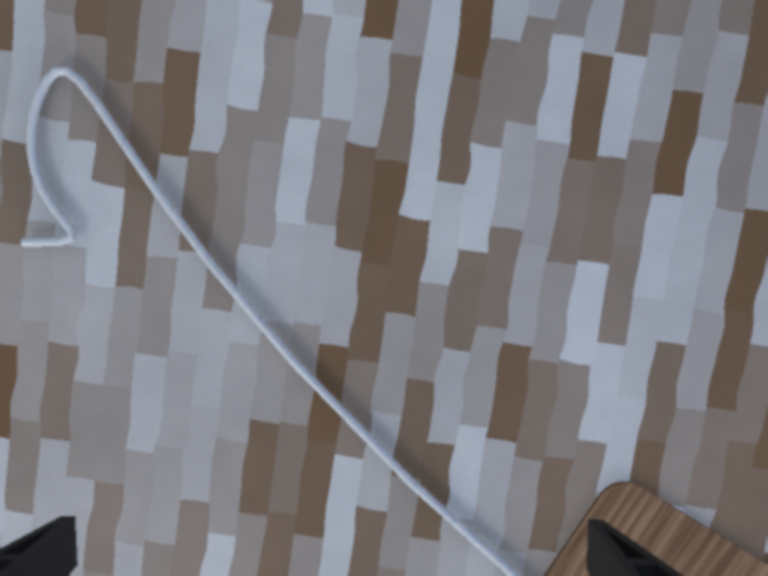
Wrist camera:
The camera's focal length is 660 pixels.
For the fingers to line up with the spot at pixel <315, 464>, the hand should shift 0.6 inches left.
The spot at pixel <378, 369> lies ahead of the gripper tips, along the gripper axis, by 4.1 inches.
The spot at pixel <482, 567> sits 5.1 inches from the gripper's fingertips.
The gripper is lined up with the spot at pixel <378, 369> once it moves 0.3 inches right and 0.3 inches up.
